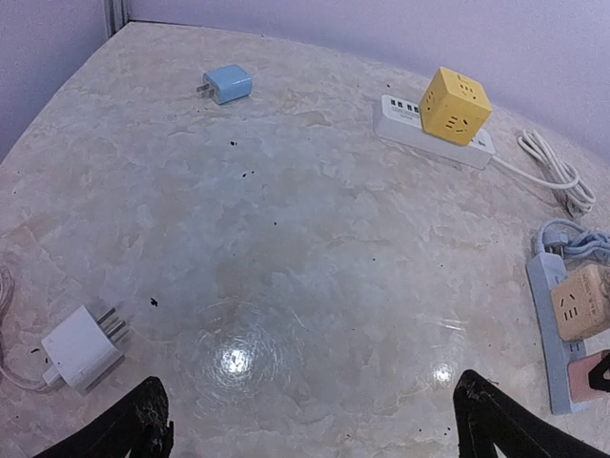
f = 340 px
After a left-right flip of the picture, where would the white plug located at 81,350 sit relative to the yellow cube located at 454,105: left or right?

right

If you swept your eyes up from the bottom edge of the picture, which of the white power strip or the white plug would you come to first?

the white plug

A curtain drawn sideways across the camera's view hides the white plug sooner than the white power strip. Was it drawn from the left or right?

left

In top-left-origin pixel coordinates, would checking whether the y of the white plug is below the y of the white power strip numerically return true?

no

